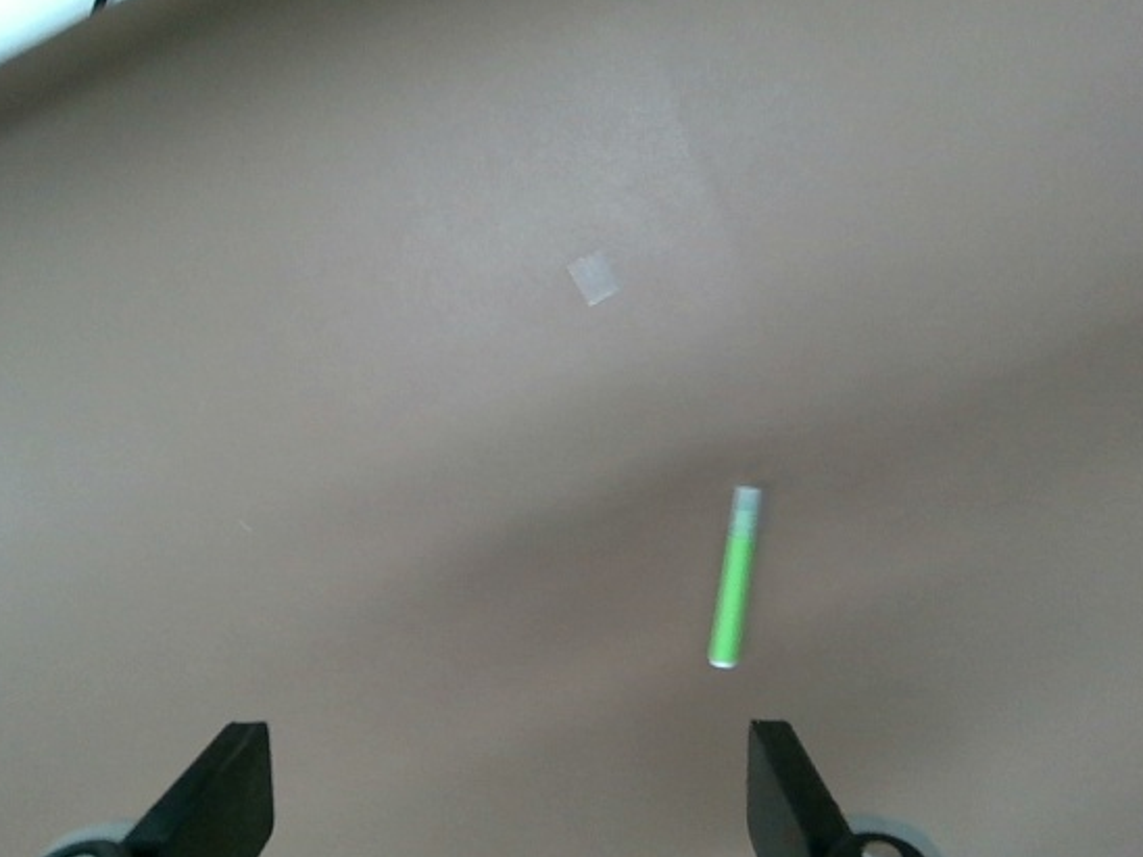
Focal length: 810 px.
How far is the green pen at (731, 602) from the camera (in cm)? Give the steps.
Actual size ~ 13.3 cm
Edge pixels: (721, 668), (750, 487)
Apparent size = sqrt((750 - 721)**2 + (668 - 487)**2) = 183 px
Depth = focal length * actual size / apparent size = 810 * 13.3 / 183 = 58.9 cm
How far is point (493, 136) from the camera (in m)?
0.519
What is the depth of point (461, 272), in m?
0.535
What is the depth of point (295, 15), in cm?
51.0
